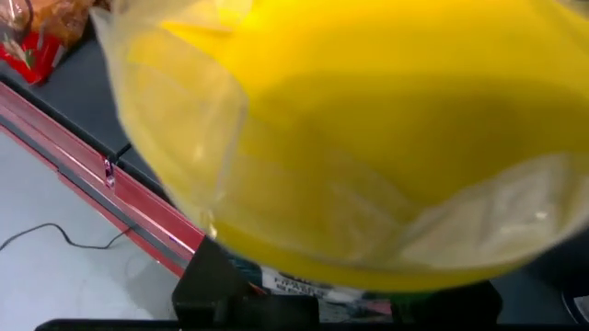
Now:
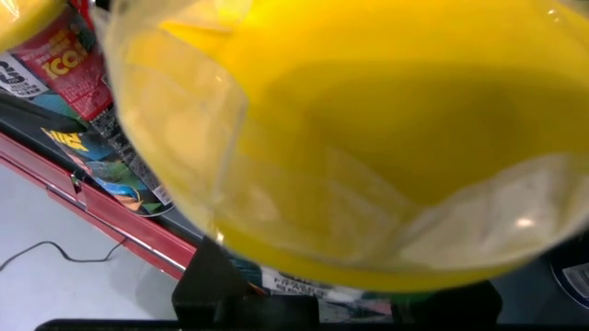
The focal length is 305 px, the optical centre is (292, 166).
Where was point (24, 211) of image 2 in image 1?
[31, 192]
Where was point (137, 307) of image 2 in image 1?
[134, 300]
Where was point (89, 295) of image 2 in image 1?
[87, 282]
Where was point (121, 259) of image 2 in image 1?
[122, 248]
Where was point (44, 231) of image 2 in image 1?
[48, 213]
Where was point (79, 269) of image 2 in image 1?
[80, 255]
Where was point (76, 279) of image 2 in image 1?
[76, 264]
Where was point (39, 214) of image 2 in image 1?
[45, 196]
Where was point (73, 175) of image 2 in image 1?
[106, 159]
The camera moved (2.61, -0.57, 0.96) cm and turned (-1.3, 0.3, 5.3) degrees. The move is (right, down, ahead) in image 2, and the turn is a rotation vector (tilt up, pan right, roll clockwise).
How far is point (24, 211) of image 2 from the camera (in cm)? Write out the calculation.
Match in image 1: (31, 192)
Lens distortion: small
With the camera's turn undone = (31, 192) rotated by (1.3, -0.3, -5.3) degrees = (32, 209)
Disparity in x = 32 − 24 = 8 px, too small to triangulate
Estimated depth ≈ 127.0 cm
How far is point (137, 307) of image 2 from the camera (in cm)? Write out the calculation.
Match in image 1: (134, 300)
Lens distortion: small
With the camera's turn undone = (134, 300) rotated by (1.3, -0.3, -5.3) degrees = (146, 306)
Disparity in x = 146 − 137 = 9 px, too small to triangulate
Estimated depth ≈ 111.9 cm
